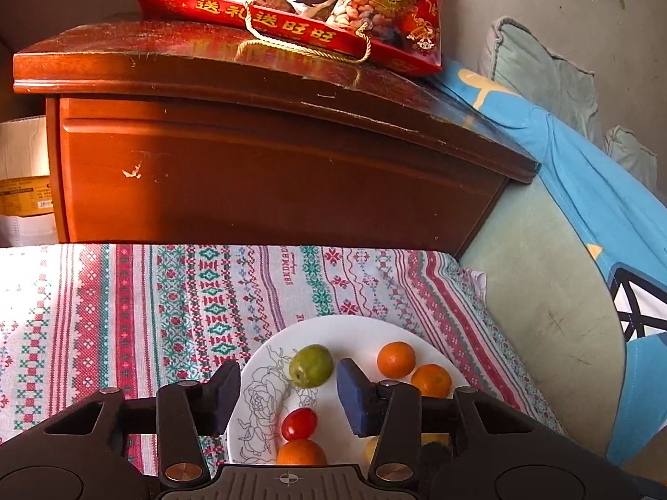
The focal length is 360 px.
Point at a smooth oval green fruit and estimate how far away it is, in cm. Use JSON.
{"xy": [311, 365], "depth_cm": 23.2}
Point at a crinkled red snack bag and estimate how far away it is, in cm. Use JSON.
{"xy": [314, 3], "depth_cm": 32.7}
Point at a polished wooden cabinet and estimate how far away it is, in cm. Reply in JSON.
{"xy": [270, 180], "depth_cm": 28.4}
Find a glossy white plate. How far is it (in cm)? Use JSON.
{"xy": [352, 329], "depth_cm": 28.0}
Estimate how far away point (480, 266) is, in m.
0.40
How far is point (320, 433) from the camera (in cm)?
21.9
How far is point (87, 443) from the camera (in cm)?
6.4
